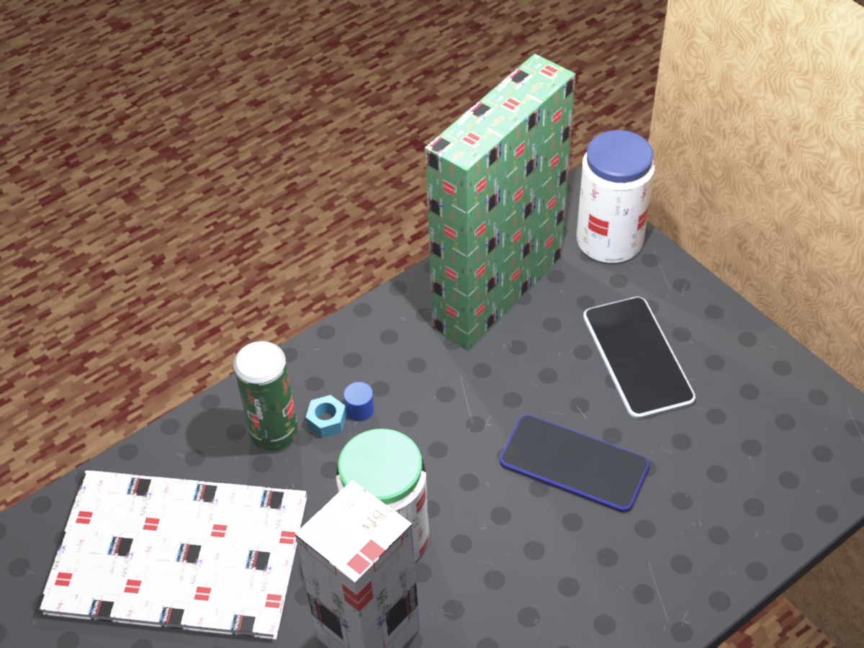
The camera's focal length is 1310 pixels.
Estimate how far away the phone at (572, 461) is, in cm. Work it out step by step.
True span ≈ 14.9 cm
Opposite edges: (510, 438), (640, 487)
Span in the image = √((640 - 510)² + (487 - 438)²) = 139 px
Distance from the camera = focal length · true span / span in the image = 1310 · 14.9 / 139 = 140.4 cm
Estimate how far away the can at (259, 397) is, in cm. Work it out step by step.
True span ≈ 5.2 cm
Opposite edges: (242, 402), (291, 390)
Span in the image = √((291 - 242)² + (402 - 390)²) = 50 px
Distance from the camera = focal length · true span / span in the image = 1310 · 5.2 / 50 = 136.2 cm
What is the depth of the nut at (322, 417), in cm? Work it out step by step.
True span ≈ 4.3 cm
Opposite edges: (307, 422), (345, 411)
Span in the image = √((345 - 307)² + (422 - 411)²) = 40 px
Distance from the camera = focal length · true span / span in the image = 1310 · 4.3 / 40 = 140.8 cm
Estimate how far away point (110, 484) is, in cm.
139.2
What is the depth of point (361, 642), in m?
1.193
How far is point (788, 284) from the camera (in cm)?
170.3
